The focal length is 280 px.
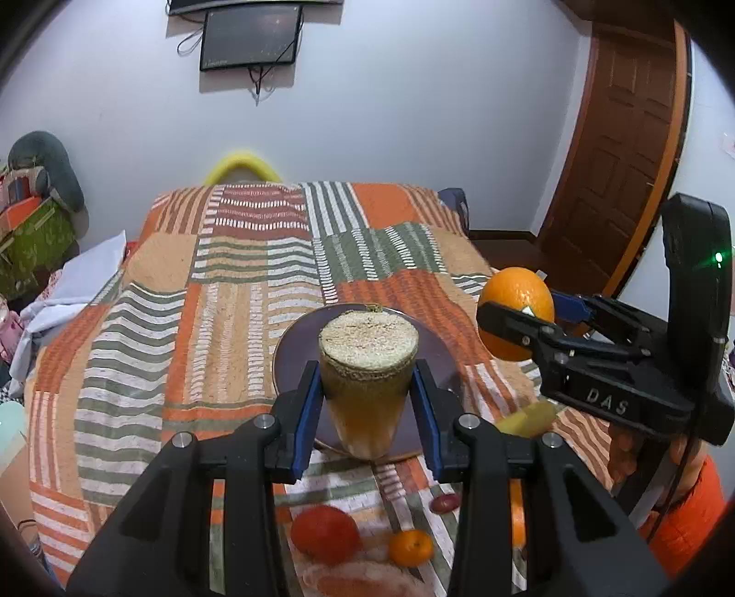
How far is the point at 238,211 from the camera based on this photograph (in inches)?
18.27

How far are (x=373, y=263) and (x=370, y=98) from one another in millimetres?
1062

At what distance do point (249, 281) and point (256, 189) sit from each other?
262mm

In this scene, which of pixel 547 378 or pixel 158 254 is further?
pixel 158 254

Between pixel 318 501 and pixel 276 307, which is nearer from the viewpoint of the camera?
pixel 318 501

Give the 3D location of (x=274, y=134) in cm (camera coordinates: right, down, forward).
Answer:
(-41.4, -71.4, 105.5)

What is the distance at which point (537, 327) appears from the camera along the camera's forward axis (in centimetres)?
12.7

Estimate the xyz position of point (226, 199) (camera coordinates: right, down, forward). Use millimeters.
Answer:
(-276, -189, 477)

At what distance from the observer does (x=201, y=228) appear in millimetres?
410

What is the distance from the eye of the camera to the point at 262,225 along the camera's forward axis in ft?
1.54

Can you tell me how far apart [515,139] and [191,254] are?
185.4 cm

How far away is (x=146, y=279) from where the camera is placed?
0.31m

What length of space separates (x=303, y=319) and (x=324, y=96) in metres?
1.15

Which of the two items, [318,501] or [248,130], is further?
[248,130]

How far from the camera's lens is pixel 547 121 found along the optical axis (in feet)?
4.50

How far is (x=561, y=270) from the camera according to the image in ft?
5.75

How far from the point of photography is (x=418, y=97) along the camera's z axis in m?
1.12

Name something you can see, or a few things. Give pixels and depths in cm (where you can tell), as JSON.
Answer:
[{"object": "red tomato", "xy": [326, 532], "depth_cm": 13.7}, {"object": "striped patchwork bedspread", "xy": [229, 299], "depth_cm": 34.4}, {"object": "purple plate", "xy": [294, 358], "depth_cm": 26.9}, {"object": "pinkish sweet potato", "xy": [367, 581]}, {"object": "small mandarin", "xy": [410, 546]}, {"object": "dark date", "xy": [443, 503], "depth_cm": 17.8}]
